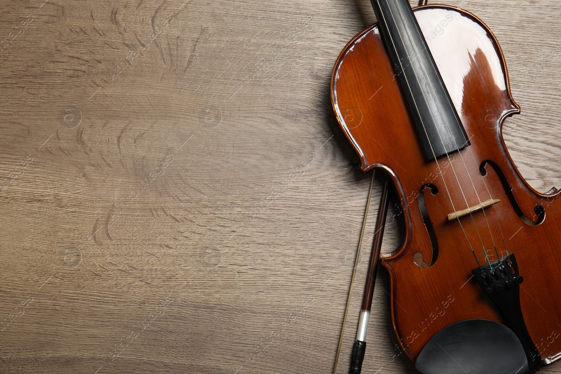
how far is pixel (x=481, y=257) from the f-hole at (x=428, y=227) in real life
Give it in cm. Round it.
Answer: 6 centimetres.
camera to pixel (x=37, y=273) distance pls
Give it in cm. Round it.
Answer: 44 centimetres.
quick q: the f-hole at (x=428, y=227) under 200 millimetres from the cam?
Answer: No.
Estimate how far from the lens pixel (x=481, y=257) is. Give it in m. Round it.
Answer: 0.38 metres.
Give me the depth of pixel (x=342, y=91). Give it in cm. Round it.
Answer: 39 centimetres.
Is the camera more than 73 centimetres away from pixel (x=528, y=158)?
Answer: No.
